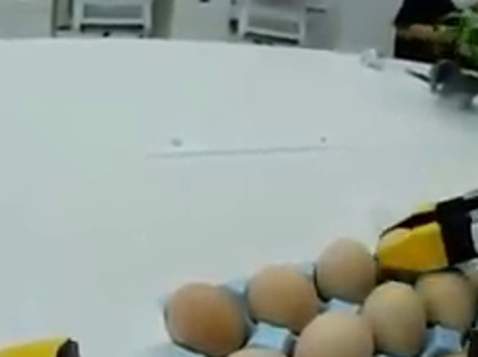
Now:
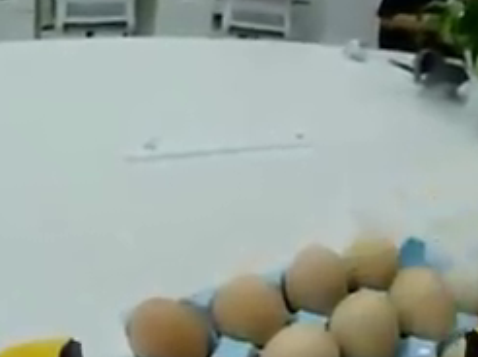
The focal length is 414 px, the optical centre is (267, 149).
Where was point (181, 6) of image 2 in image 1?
[198, 11]
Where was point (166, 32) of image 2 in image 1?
[182, 35]
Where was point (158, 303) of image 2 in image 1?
[197, 288]
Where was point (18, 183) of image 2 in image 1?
[46, 174]
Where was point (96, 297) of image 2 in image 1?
[128, 286]
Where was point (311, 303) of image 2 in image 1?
[343, 293]
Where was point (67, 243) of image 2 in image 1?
[98, 233]
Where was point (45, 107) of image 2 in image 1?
[70, 103]
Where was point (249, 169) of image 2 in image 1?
[274, 169]
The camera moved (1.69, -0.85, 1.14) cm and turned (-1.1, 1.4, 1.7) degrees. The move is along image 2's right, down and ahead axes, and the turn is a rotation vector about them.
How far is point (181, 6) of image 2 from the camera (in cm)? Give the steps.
Same point in image 1: (198, 11)
Lens distortion: too large to triangulate
Depth ≈ 248.5 cm
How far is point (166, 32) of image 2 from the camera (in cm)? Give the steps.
Same point in image 1: (182, 35)
Lens distortion: too large to triangulate
Depth ≈ 251.0 cm
